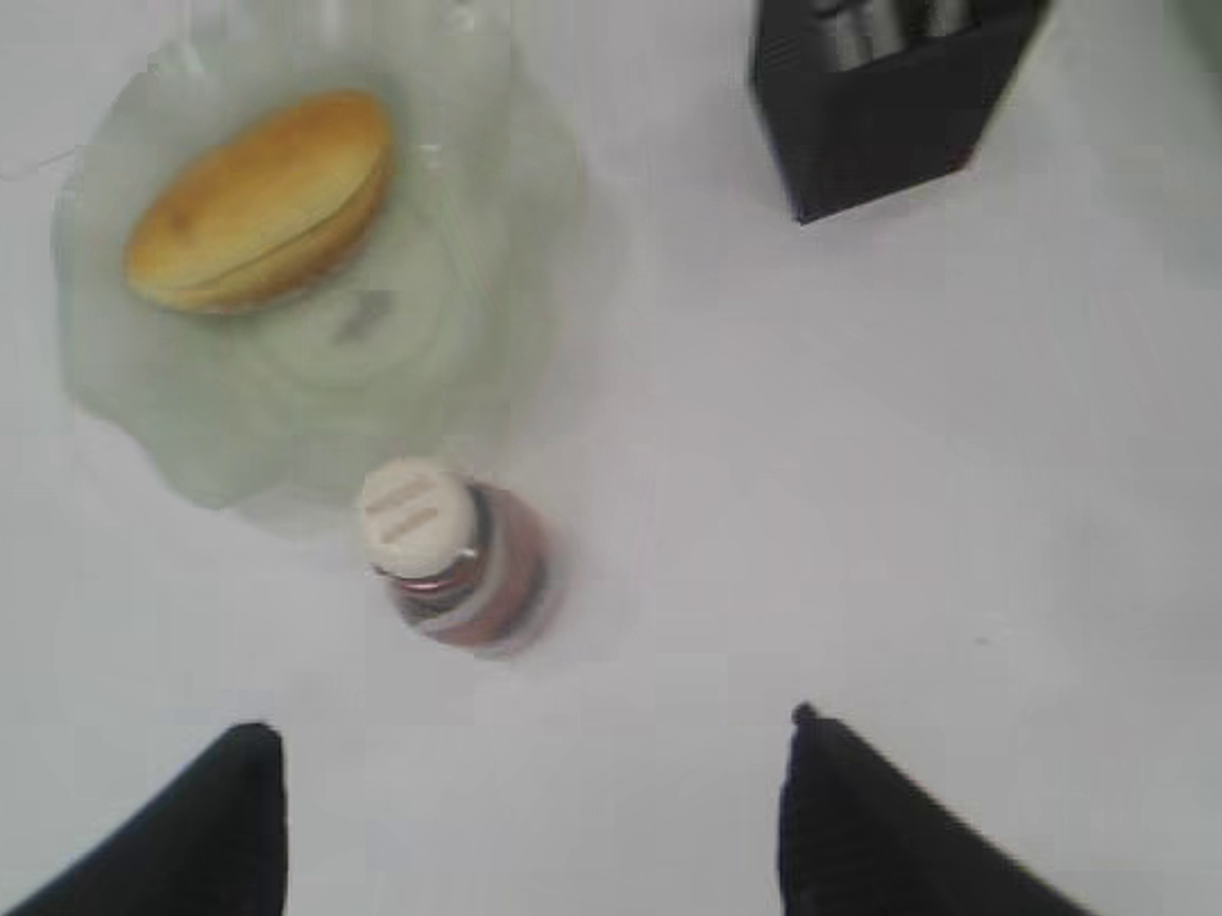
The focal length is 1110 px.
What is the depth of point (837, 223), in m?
0.47
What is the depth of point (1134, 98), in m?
0.45
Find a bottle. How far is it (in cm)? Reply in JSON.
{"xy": [456, 545], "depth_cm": 30.1}
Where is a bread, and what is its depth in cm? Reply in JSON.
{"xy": [279, 202], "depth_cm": 43.7}
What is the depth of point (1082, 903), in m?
0.40
